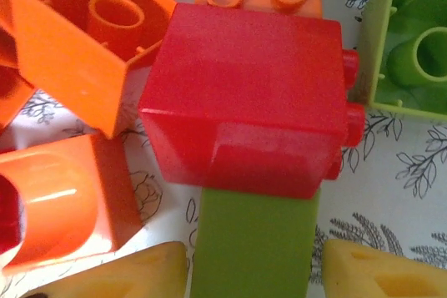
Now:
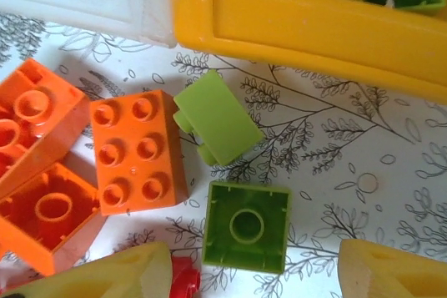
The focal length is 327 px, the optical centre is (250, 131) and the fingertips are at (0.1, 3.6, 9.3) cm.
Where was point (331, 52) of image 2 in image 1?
out of view
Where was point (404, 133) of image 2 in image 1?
out of view
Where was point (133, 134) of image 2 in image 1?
out of view
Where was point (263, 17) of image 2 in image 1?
out of view
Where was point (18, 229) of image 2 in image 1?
[68, 21]
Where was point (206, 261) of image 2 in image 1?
[377, 103]
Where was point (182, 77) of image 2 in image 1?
out of view
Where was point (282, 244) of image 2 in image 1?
out of view
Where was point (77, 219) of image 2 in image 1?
[154, 34]
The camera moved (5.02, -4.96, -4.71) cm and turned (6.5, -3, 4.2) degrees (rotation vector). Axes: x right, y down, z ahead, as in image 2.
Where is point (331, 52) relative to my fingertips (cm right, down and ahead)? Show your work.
Same point in image 1: out of view, so can't triangulate
Depth by eye ≈ 11.3 cm
Right of the camera = (x - centre x) * depth / focal length = (331 - 250) * 11.3 / 327 = 2.8 cm
Down from the camera = (y - centre y) * depth / focal length = (52 - 131) * 11.3 / 327 = -2.7 cm
Offset = (right, down, depth) - fingertips = (2.8, -2.7, 11.3) - (0.1, 3.6, 9.3) = (2.7, -6.3, 2.0) cm
Is that point where the fingertips would close? no
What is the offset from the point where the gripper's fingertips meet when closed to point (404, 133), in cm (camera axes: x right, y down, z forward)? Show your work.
Same point in image 1: out of view, so can't triangulate
Depth by eye ≈ 14.4 cm
Right of the camera = (x - centre x) * depth / focal length = (404 - 250) * 14.4 / 327 = 6.8 cm
Down from the camera = (y - centre y) * depth / focal length = (133 - 131) * 14.4 / 327 = 0.1 cm
Offset = (right, down, depth) - fingertips = (6.8, 0.1, 14.4) - (0.1, 3.6, 9.3) = (6.7, -3.5, 5.1) cm
Is that point where the fingertips would close? no
